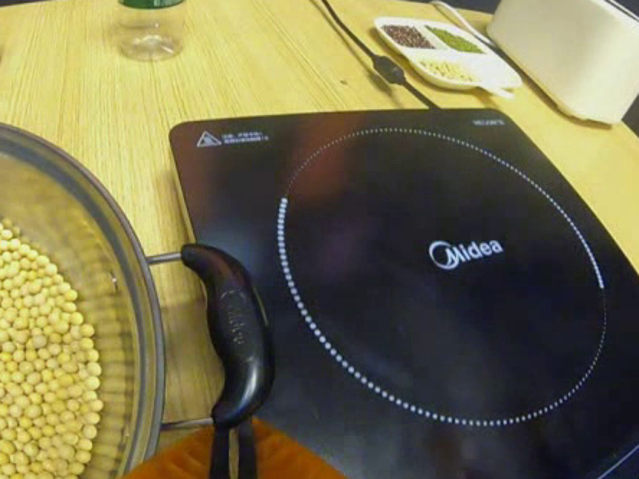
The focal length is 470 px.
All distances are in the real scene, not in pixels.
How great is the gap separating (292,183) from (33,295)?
14.4 cm

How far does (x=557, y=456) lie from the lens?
6.73 inches

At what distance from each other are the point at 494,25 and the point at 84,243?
58.2cm

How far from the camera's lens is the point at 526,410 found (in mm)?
183

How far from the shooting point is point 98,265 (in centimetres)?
18.0

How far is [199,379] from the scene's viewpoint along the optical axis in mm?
199

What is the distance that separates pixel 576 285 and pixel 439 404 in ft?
0.407

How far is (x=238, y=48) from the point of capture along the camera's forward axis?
404 millimetres

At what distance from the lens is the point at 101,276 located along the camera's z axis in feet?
0.586

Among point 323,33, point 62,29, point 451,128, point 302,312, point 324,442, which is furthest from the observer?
point 323,33

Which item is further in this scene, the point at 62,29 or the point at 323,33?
the point at 323,33

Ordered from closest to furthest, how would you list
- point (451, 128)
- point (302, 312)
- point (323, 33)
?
point (302, 312), point (451, 128), point (323, 33)

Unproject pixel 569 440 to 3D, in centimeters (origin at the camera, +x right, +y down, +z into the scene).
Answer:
(12.5, 10.8, 17.7)

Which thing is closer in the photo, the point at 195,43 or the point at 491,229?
the point at 491,229

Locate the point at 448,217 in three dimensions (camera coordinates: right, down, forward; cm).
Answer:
(7.1, -1.2, 24.4)

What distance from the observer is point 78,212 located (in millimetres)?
182

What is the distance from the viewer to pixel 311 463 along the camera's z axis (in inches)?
4.35

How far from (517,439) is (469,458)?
2.7 cm

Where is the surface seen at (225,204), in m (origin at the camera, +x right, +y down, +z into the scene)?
(-0.044, -0.019, 0.214)

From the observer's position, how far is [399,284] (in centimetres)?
20.9

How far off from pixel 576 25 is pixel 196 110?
0.418 metres

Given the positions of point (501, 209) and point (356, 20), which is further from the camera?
point (356, 20)

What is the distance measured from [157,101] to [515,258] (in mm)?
282
